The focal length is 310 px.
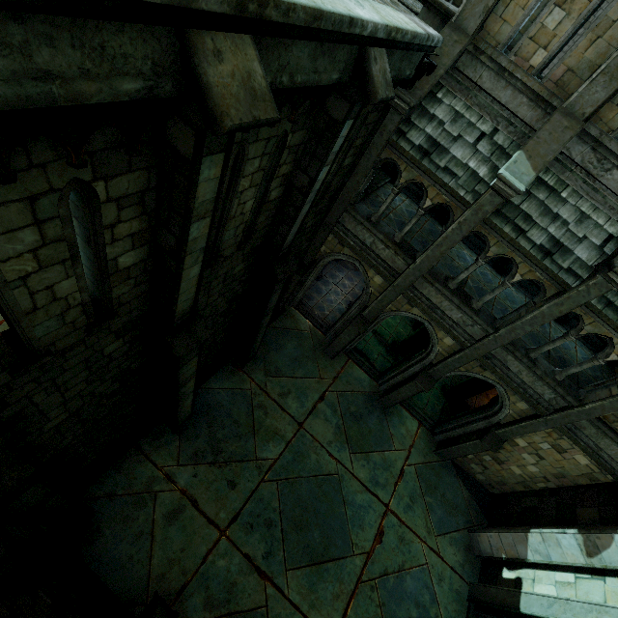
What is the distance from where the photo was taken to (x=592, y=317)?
7996mm

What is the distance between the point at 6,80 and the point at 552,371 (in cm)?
1242

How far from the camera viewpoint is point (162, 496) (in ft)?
28.9

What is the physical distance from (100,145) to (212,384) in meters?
9.44

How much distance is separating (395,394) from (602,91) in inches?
414

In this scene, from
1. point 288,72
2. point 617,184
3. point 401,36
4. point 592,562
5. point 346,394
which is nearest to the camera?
point 288,72

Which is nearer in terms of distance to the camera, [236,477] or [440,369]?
[236,477]

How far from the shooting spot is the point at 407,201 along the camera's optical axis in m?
14.0

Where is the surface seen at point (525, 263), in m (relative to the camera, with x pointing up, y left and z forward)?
(1.22, -5.76, 8.21)

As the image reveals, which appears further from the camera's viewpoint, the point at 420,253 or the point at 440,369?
the point at 440,369

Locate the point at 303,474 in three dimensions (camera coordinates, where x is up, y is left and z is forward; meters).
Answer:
(-5.72, 0.18, 10.68)

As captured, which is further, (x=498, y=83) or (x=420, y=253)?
(x=420, y=253)

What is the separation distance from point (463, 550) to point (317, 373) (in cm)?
849

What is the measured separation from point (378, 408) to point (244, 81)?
12913mm

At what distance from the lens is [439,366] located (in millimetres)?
11086

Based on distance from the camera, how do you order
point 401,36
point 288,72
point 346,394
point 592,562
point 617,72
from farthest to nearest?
point 346,394 > point 592,562 > point 617,72 > point 401,36 > point 288,72

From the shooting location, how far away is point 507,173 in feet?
23.3

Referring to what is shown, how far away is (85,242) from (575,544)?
1396cm

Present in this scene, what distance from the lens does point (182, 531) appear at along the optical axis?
28.1ft

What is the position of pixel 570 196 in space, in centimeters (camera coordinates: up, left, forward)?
(274, -636, 753)

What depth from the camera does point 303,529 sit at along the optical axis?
9.79 m

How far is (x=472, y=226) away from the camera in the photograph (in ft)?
26.5

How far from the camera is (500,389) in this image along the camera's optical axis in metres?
10.6
